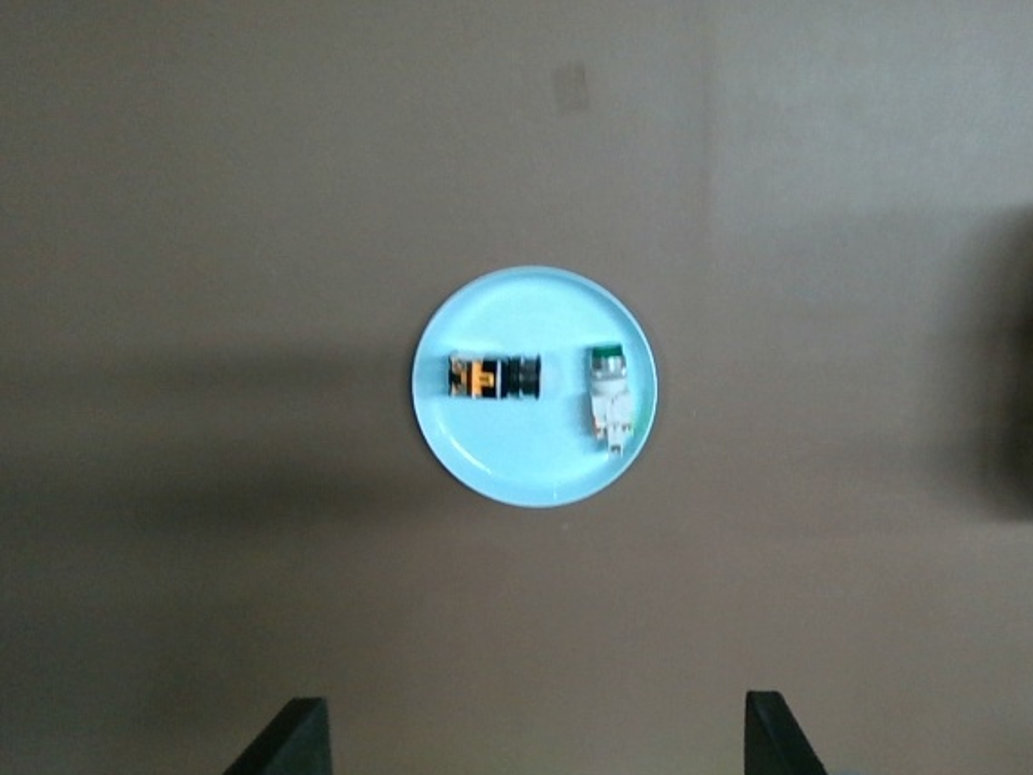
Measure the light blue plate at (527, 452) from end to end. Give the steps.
Real span ≈ 18.7 cm
Edge pixels: (413, 386), (656, 386)
Span in pixels = 656 − 413 = 243 px
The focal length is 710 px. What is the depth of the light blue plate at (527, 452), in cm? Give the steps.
Depth = focal length × real span ÷ span in pixels = 710 × 18.7 ÷ 243 = 54.6 cm
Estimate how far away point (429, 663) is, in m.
0.626
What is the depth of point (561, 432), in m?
0.559
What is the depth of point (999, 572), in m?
0.602
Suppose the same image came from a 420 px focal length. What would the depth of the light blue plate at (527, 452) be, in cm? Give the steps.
Depth = focal length × real span ÷ span in pixels = 420 × 18.7 ÷ 243 = 32.3 cm
